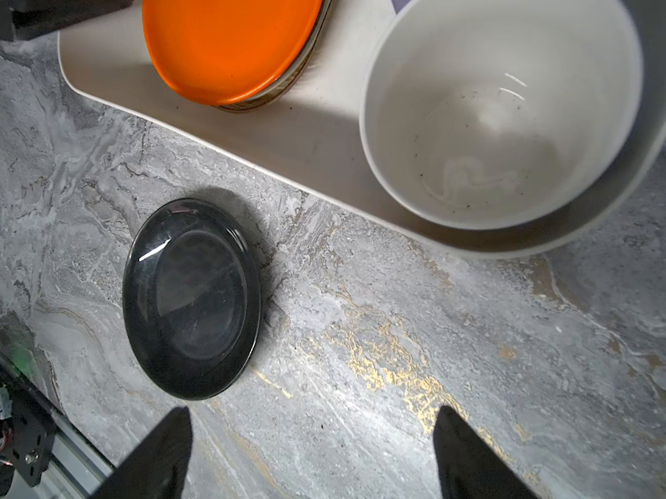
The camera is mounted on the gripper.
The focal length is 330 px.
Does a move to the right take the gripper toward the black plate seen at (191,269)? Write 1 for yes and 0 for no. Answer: 0
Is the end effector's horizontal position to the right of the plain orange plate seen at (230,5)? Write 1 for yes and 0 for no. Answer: 1
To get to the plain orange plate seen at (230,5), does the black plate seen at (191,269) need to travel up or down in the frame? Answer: up
